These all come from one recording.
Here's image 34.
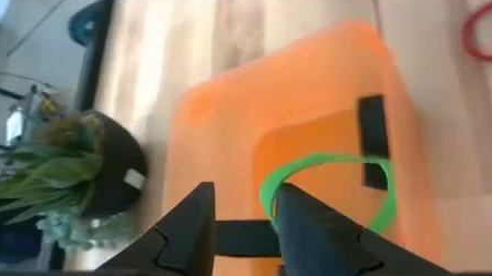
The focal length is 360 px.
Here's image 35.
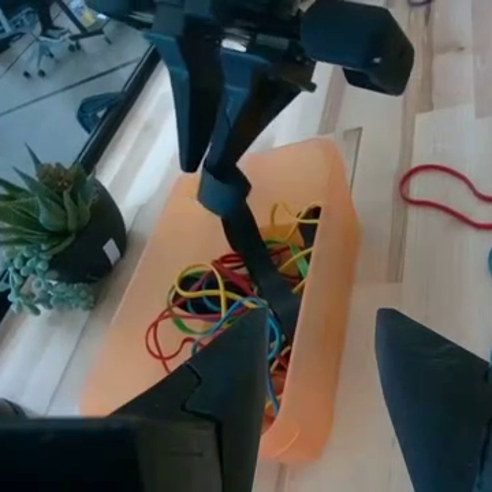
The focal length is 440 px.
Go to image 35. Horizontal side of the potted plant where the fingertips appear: right
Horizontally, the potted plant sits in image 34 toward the left.
